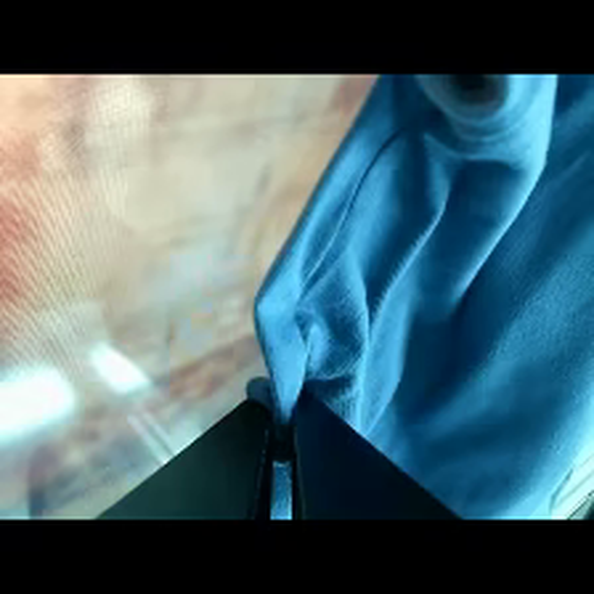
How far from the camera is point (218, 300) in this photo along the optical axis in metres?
0.190

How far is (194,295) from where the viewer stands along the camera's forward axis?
18.3 cm
